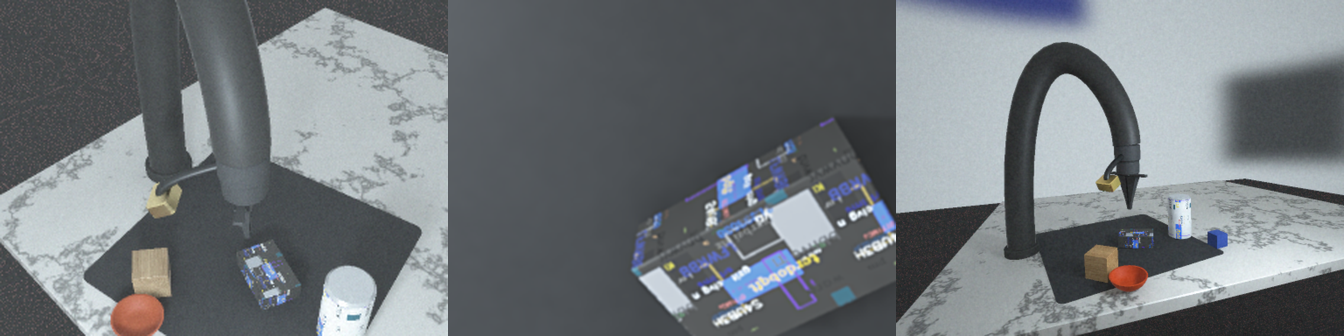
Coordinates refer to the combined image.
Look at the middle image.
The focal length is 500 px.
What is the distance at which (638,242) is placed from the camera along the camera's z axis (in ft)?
0.697

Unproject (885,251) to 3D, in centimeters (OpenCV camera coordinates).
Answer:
(8.2, 3.2, 18.9)

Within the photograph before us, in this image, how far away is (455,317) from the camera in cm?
25.7

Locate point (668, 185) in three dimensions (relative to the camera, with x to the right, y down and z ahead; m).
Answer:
(-0.001, 0.008, 0.215)

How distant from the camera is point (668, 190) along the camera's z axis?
8.51 inches

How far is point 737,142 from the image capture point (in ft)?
0.668

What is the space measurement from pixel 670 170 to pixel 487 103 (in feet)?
0.250

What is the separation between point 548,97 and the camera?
19.8cm

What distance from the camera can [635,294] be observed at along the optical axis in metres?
0.246

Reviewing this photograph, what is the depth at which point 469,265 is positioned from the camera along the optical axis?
0.240m

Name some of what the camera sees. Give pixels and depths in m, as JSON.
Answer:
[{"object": "box", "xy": [773, 245], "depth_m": 0.190}]

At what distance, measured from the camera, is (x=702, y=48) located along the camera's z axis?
0.185 m
